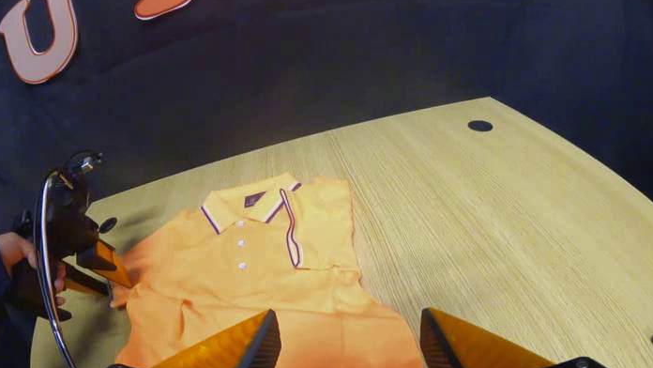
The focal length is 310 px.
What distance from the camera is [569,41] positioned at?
0.516 meters

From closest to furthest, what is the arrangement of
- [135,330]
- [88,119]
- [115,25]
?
1. [135,330]
2. [115,25]
3. [88,119]

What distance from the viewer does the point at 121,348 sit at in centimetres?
27.3

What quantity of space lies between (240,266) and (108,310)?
245 mm

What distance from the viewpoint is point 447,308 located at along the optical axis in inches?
10.64

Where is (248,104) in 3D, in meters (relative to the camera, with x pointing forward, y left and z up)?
(0.574, 0.159, 0.181)

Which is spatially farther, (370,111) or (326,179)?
(370,111)

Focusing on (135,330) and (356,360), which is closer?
(356,360)

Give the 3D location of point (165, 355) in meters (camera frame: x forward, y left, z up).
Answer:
(0.256, 0.188, -0.219)

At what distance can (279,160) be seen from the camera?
0.601m

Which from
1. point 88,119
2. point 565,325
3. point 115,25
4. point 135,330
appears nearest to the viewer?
point 565,325

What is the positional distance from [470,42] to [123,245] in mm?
841

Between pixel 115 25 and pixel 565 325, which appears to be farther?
pixel 115 25

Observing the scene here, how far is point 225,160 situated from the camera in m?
0.652

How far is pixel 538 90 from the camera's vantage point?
0.634m

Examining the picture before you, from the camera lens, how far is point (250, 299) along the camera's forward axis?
0.322m

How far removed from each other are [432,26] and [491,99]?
0.293m

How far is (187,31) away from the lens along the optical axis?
0.429m

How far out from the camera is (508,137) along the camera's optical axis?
1.678ft

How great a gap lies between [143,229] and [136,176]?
214 mm

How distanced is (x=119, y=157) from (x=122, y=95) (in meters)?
0.177

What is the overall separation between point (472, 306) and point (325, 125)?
0.507 m

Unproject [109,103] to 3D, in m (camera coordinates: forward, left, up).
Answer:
(0.487, 0.453, 0.190)
